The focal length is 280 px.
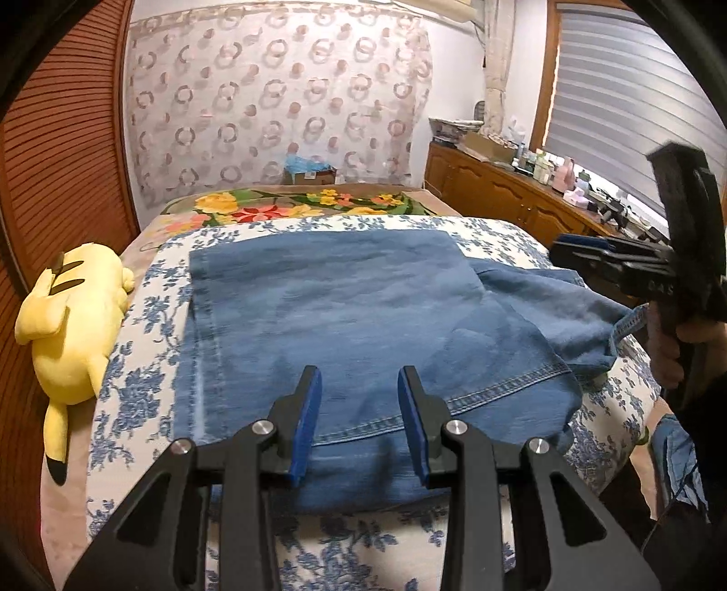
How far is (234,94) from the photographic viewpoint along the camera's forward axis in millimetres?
1339

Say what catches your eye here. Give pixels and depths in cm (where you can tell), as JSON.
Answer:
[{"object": "cluttered wooden dresser", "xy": [509, 191], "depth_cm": 140.4}, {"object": "ring-patterned curtain", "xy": [273, 91]}, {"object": "bright floral blanket", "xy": [291, 205], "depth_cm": 116.0}, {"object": "slatted wooden wardrobe", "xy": [59, 150]}, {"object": "denim pants", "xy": [346, 309], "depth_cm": 23.1}, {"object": "blue-flowered white cover", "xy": [136, 387], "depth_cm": 17.1}]

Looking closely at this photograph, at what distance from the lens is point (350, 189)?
1381 mm

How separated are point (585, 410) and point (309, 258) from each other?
30.3 cm

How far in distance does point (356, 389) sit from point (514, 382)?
4.18 inches

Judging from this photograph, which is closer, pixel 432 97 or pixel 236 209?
pixel 236 209

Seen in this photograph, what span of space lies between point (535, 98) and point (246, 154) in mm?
2119

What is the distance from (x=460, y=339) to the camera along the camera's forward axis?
0.657 feet

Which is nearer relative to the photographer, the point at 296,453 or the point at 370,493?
the point at 296,453

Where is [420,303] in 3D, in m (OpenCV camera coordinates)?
(0.053, 0.000, 0.247)

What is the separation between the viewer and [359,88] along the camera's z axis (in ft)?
5.192

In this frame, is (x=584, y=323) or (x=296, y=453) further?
(x=584, y=323)

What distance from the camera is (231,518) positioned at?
4.2 centimetres

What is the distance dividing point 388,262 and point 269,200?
1105mm

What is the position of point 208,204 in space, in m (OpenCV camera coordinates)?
(-0.679, -0.436, 1.057)

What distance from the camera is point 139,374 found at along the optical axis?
0.590ft

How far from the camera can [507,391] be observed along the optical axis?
156 mm

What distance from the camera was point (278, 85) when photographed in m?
1.411
